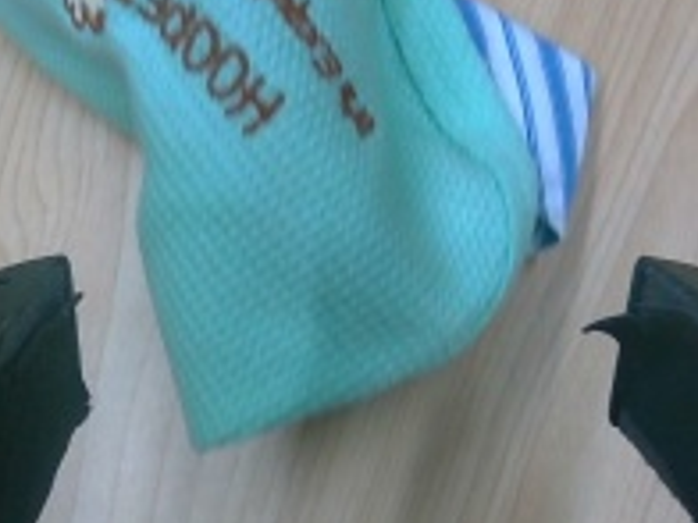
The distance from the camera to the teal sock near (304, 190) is 13.9 cm.
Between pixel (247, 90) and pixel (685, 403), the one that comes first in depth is pixel (685, 403).
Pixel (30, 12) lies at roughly 18.3 cm from the camera.
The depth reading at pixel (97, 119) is 20.6 cm.
